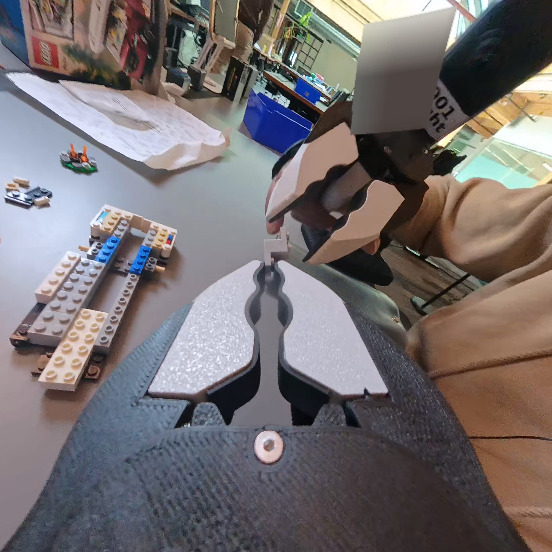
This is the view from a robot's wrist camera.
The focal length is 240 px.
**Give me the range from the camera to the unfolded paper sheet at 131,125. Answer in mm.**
378 millimetres

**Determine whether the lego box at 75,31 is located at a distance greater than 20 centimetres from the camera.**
yep

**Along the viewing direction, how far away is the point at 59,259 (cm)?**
18 centimetres

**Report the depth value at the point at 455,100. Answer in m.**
0.17 metres

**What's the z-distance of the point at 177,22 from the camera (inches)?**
103 inches

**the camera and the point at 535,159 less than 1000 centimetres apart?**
yep

